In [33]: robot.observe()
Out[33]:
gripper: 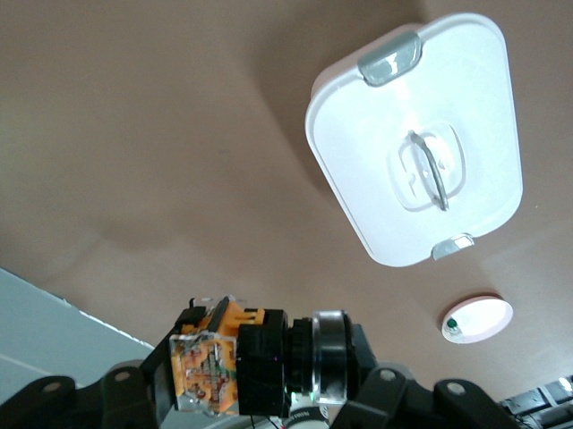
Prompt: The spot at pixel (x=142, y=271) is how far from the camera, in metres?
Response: approx. 0.714 m

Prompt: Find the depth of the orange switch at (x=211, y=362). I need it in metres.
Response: approx. 0.121 m

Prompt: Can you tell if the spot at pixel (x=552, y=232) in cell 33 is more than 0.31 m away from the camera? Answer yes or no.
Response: yes

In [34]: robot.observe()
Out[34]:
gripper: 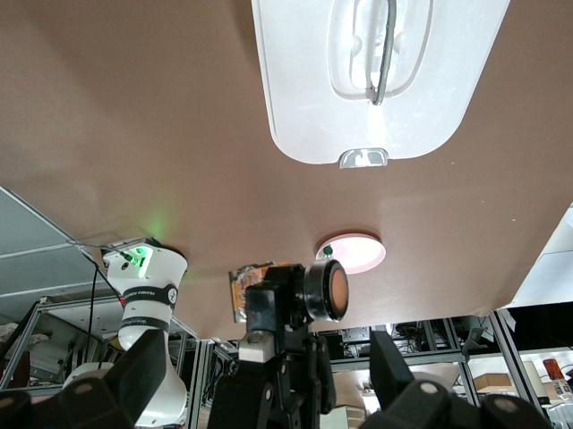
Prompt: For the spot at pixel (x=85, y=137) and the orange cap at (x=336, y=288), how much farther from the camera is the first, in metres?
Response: approx. 0.322 m

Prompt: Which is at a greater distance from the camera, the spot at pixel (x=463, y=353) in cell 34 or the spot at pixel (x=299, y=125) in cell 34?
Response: the spot at pixel (x=463, y=353) in cell 34

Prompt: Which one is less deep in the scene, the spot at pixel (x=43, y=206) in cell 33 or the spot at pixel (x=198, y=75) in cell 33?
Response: the spot at pixel (x=198, y=75) in cell 33

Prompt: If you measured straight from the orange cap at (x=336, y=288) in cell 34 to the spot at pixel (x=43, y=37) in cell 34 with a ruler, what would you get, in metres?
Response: approx. 0.523 m

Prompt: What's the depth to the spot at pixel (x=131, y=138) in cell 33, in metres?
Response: approx. 0.549 m

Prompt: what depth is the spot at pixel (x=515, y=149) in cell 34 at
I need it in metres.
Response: approx. 0.647 m

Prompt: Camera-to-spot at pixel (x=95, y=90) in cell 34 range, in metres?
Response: approx. 0.538 m

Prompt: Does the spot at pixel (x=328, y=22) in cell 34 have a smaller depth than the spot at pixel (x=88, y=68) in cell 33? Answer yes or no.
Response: yes

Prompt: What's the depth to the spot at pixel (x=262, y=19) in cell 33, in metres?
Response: approx. 0.466 m

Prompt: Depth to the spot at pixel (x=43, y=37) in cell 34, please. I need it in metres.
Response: approx. 0.477 m

